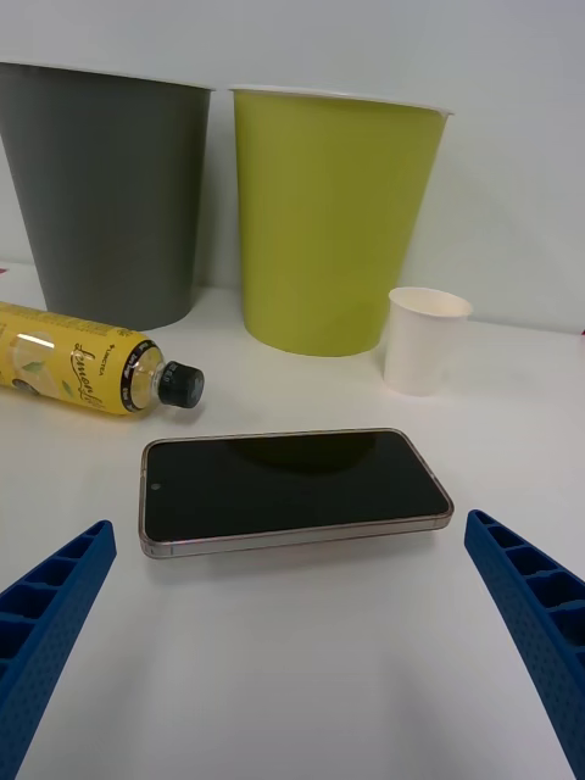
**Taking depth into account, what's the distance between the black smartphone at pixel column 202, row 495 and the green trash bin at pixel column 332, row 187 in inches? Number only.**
10.9

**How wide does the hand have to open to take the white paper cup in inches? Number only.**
2.4

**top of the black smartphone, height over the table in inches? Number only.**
1.5

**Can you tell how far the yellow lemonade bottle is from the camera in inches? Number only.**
12.9

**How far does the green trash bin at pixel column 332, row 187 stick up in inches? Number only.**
8.8

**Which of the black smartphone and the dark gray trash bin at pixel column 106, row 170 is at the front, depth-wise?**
black smartphone

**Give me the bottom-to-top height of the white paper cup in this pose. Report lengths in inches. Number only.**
3.2

